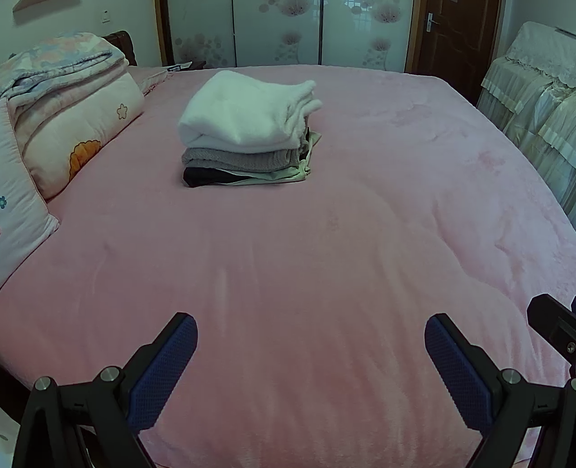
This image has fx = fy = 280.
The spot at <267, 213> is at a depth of 20.6 inches.
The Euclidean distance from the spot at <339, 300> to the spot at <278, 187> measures 11.3 inches.
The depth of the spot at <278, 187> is 22.7 inches.
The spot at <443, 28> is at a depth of 74.0 inches.
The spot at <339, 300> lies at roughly 15.3 inches from the camera.
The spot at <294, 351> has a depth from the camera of 13.3 inches.
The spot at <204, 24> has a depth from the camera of 70.0 inches.
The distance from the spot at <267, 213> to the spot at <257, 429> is 14.6 inches.
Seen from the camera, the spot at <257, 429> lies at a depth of 10.6 inches.
